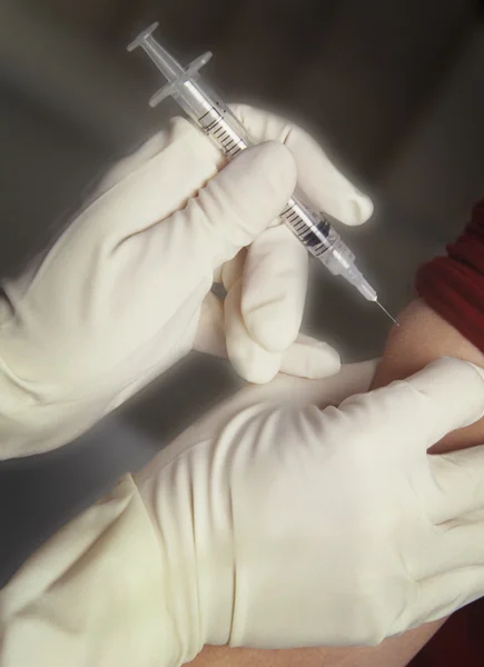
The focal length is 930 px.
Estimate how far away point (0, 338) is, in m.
0.306
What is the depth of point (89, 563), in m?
0.277
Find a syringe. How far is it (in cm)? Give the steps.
Location: (239, 141)
Edge pixels: (139, 35), (395, 321)
Apparent size = √((395 - 139)² + (321 - 35)²) = 384 px
Real size ≈ 13.0 cm
Distance = focal length · real size / apparent size = 930 · 13.0 / 384 = 31.5 cm
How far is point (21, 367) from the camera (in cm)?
30.7
